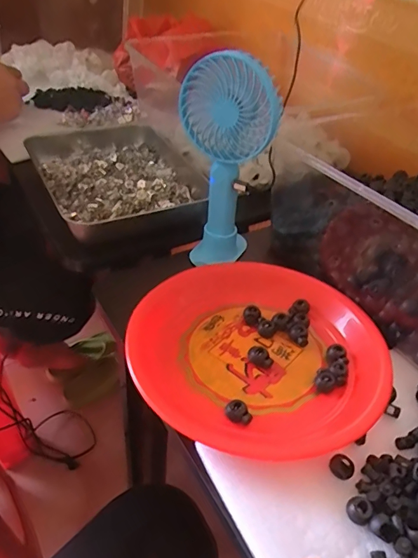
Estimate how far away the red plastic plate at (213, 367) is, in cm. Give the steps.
Endpoints: (126, 360), (392, 362)
True size ≈ 24.9 cm
Size in the image = sqrt((392 - 126)^2 + (362 - 360)^2) = 266 px
Focal length ≈ 440 px
Depth = focal length * true size / size in the image = 440 * 24.9 / 266 = 41.2 cm
